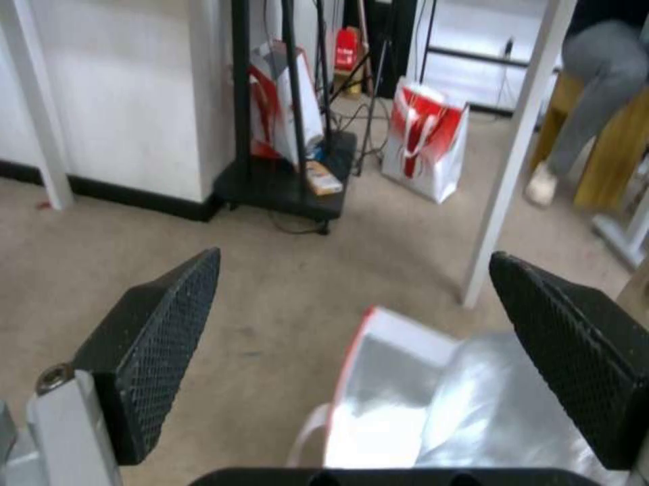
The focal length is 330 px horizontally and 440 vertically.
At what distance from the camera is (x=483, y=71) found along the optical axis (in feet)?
8.374

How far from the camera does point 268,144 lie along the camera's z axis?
120.1cm

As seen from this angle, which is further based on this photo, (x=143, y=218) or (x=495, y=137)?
(x=495, y=137)

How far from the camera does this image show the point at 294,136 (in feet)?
3.546

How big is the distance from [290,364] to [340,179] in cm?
62.4

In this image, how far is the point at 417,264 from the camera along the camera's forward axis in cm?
101.2

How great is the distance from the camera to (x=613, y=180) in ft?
4.923

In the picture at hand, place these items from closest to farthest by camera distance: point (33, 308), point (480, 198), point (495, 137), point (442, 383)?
point (442, 383)
point (33, 308)
point (480, 198)
point (495, 137)

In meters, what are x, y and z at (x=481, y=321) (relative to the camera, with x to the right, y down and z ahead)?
(0.403, 0.150, 0.857)

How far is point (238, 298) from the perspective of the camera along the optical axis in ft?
2.658

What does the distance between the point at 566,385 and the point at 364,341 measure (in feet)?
0.878

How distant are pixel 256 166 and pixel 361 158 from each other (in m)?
0.479

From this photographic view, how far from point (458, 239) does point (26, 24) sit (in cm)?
136.8

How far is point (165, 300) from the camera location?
0.084 meters

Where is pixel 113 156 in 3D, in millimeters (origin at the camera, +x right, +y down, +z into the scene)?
(-653, -205, 988)

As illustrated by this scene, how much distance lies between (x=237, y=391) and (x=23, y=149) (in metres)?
0.997

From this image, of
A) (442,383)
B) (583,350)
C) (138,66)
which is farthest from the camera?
(138,66)

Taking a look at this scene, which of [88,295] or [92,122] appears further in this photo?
[92,122]

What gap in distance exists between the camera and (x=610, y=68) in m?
1.206

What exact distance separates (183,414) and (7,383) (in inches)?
12.48

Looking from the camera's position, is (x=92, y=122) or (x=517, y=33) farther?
(x=517, y=33)

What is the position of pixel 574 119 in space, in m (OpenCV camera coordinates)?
(1.030, -0.396, 1.352)

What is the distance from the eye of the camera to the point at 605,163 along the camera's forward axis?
146.9 cm
